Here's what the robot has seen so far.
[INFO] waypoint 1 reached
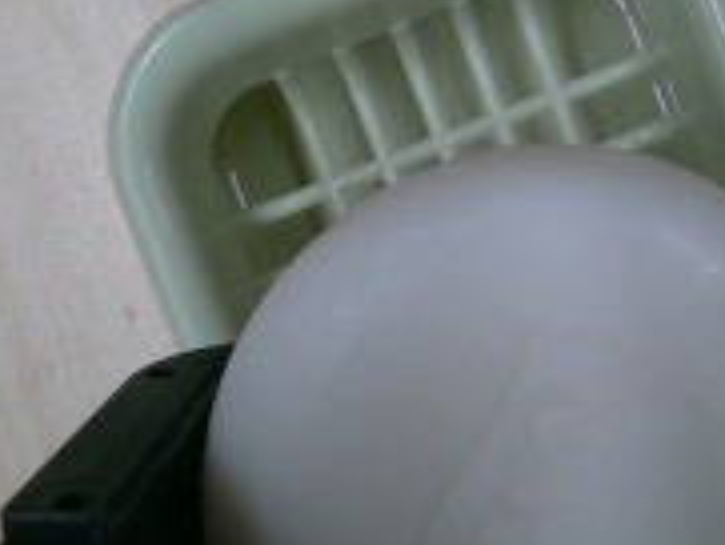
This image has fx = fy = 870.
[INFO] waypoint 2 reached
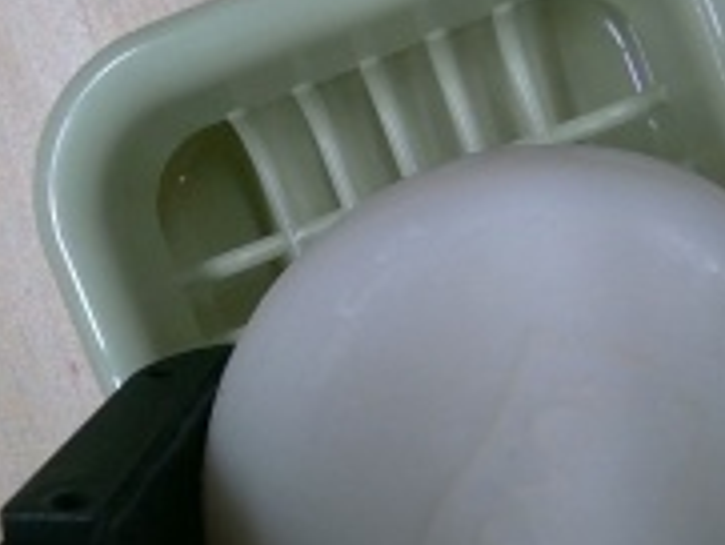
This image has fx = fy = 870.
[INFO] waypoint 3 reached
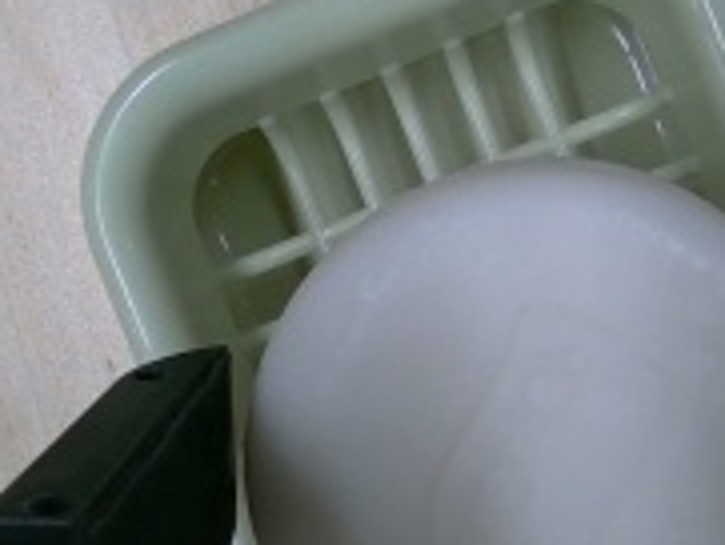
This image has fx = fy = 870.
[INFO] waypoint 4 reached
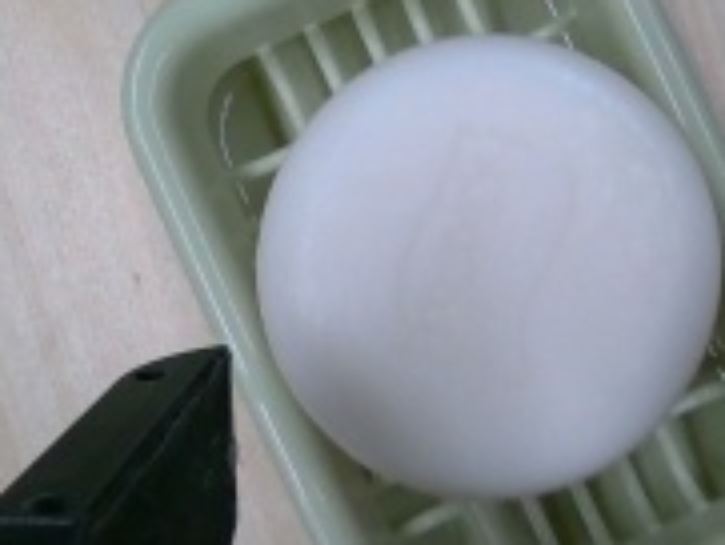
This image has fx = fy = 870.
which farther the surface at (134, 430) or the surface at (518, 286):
The surface at (518, 286)
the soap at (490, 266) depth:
4.5 inches
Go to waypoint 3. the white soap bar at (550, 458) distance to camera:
2.7 inches
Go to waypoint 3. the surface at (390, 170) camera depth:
4.9 inches
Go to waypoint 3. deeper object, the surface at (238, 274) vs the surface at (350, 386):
The surface at (238, 274)
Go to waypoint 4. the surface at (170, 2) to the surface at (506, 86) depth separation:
1.1 inches
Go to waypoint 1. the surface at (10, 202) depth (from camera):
6.1 inches
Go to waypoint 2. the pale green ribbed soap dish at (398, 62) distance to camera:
4.4 inches
